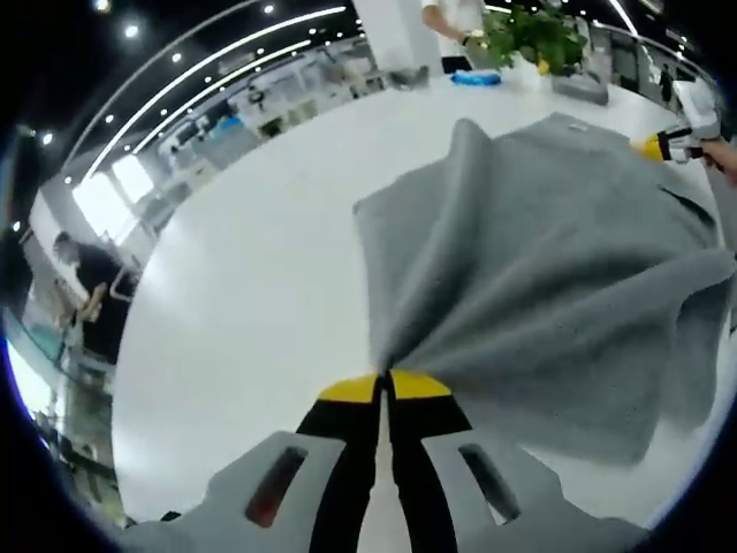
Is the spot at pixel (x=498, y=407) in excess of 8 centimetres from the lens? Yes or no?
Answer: yes
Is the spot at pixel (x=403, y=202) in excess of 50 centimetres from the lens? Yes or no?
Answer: no
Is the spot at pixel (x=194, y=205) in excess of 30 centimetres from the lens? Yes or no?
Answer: yes
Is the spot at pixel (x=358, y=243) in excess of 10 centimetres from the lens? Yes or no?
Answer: yes
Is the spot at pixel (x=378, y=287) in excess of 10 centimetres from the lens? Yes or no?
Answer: yes
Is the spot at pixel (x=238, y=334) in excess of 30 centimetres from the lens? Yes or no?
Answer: no
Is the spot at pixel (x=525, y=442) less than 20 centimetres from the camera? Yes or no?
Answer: yes
